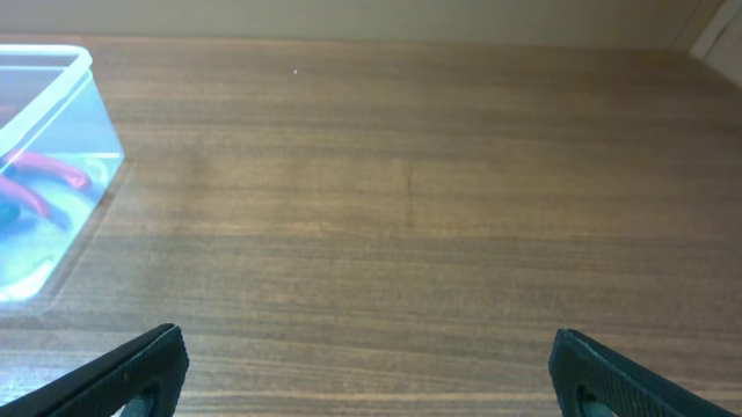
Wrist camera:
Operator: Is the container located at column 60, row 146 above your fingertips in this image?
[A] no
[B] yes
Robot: [B]
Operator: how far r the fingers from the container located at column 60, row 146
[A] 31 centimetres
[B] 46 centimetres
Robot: [A]
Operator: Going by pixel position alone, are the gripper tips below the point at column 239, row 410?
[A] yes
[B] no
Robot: [B]
